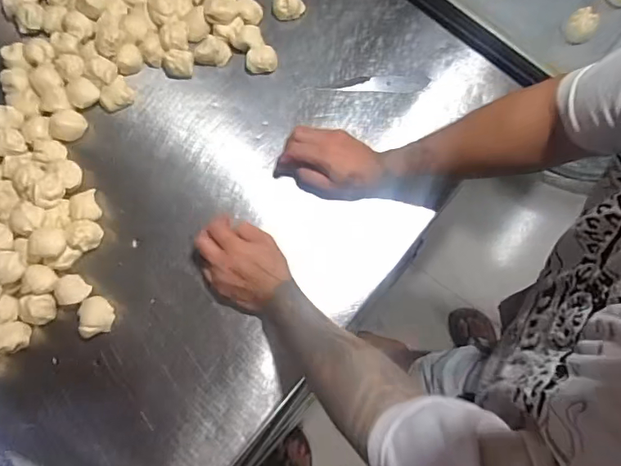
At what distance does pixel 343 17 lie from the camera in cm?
73.6

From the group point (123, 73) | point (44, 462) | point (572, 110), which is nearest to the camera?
point (572, 110)

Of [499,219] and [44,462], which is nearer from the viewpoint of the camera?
[44,462]

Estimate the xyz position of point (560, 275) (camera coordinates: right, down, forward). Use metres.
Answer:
(0.237, 0.040, 0.449)

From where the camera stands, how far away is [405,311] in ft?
4.71

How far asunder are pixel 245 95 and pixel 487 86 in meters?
0.36

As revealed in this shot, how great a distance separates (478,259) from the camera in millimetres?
1433

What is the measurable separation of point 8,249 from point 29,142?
0.15 metres

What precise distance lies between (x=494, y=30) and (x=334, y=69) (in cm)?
23.7

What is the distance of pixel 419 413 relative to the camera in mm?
365

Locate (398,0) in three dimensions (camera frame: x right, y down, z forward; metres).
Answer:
(0.139, -0.365, 0.736)

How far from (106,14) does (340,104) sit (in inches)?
14.63

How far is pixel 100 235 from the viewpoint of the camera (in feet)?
2.11

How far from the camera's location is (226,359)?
25.09 inches

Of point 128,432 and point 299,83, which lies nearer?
point 128,432

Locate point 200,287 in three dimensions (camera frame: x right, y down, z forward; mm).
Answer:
(-149, 74, 652)

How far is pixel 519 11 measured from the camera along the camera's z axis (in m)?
0.67

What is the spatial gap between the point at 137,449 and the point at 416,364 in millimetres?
614

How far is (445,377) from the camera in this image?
0.85 m

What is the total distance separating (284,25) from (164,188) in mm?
313

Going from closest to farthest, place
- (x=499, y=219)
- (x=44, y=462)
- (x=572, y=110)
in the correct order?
(x=572, y=110) → (x=44, y=462) → (x=499, y=219)

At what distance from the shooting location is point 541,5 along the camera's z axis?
669mm

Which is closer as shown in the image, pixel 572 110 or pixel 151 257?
pixel 572 110
